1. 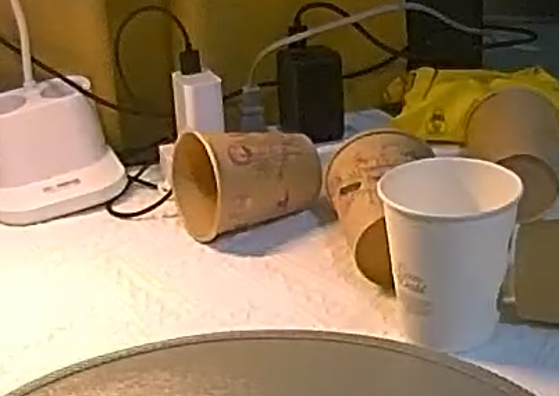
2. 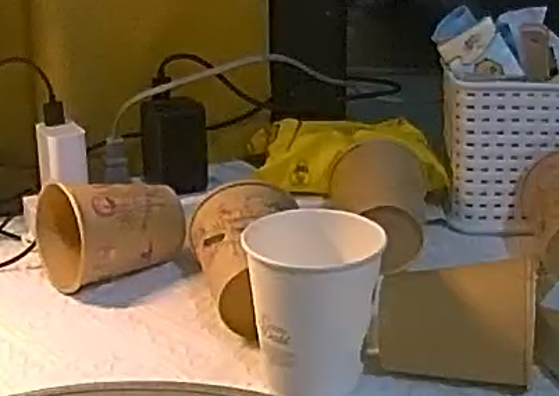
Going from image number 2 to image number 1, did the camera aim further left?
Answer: Yes.
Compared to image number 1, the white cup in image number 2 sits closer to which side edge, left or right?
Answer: Left.
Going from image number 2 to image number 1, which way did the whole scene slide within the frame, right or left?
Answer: Right.
